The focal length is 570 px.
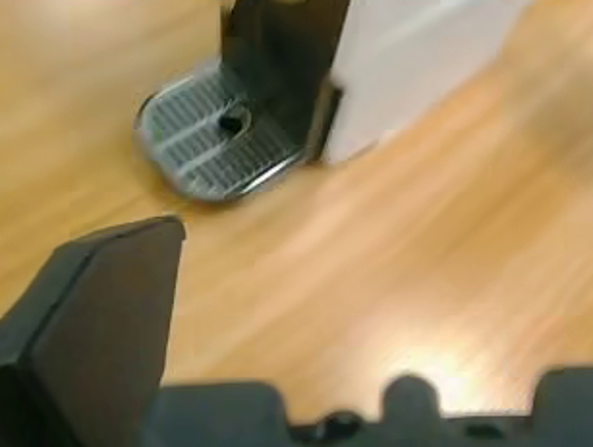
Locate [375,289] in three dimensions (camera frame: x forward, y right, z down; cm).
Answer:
(38.0, 5.3, 4.4)

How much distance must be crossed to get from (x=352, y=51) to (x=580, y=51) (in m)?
0.315

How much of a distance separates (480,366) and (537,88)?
24.9 centimetres

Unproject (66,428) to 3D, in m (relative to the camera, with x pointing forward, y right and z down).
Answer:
(0.085, -0.032, 0.029)

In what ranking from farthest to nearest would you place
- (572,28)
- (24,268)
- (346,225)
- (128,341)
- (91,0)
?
(572,28), (91,0), (346,225), (24,268), (128,341)

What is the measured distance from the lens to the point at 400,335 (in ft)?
1.213

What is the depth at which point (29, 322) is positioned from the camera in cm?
8.4

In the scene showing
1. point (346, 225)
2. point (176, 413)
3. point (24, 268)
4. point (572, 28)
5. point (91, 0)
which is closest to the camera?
point (176, 413)

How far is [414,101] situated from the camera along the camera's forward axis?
40.7 centimetres

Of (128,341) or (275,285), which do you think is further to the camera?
(275,285)

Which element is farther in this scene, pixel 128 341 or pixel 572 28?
pixel 572 28

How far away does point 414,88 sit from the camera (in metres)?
0.384

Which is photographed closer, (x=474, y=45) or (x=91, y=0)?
(x=474, y=45)

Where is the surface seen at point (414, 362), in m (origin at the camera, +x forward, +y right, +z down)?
(0.363, 0.076, 0.091)

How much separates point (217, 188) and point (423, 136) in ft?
0.542

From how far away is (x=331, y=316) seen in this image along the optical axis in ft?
1.209

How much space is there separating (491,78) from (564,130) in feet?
0.249

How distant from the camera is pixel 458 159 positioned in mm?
429

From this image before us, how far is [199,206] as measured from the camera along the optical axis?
0.385 m

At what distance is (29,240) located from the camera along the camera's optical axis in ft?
1.187

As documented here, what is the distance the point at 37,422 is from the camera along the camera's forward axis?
3.27 inches

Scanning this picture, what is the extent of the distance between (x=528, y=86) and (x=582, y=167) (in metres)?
0.083

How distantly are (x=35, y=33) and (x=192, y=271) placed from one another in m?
0.191
